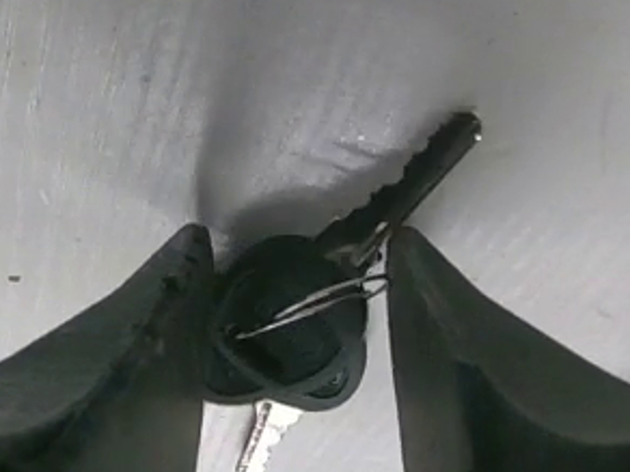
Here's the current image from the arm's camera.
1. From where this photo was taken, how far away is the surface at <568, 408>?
It's roughly 2.9 inches from the lens.
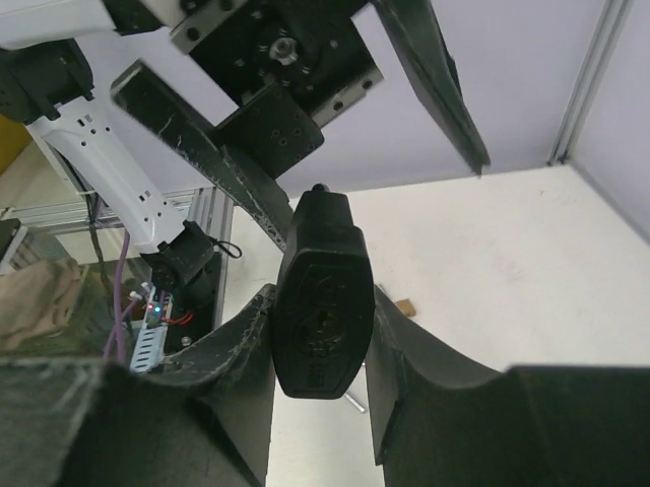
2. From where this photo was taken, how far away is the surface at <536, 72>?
It's roughly 29.7 inches from the lens.
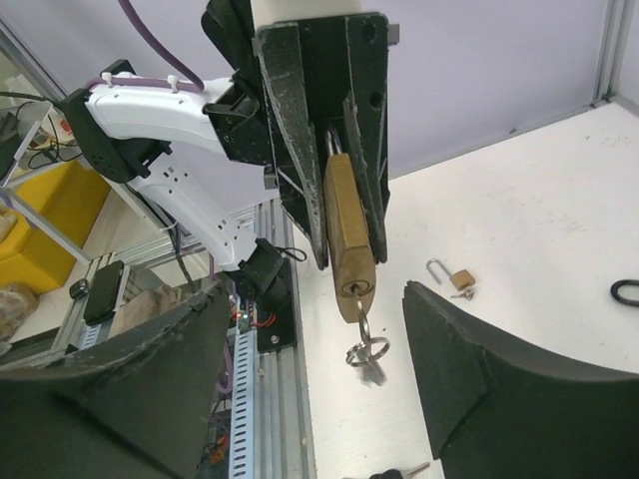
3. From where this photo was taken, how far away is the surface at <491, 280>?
It's roughly 23.6 inches from the lens.
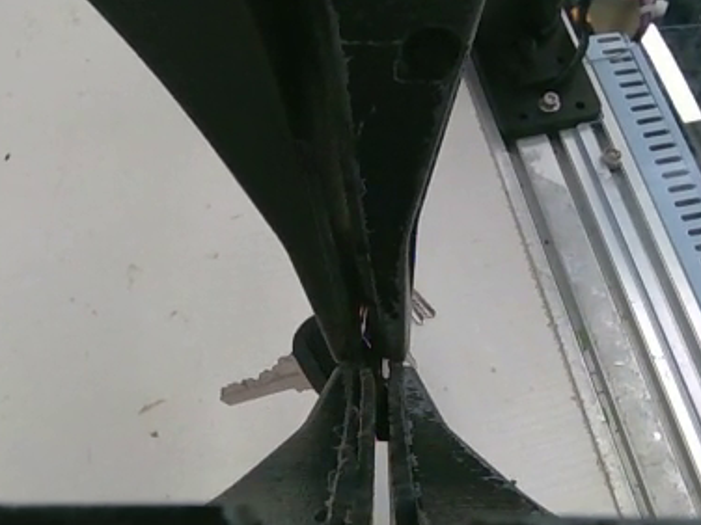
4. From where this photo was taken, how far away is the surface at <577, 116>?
It's roughly 19.0 inches from the lens.
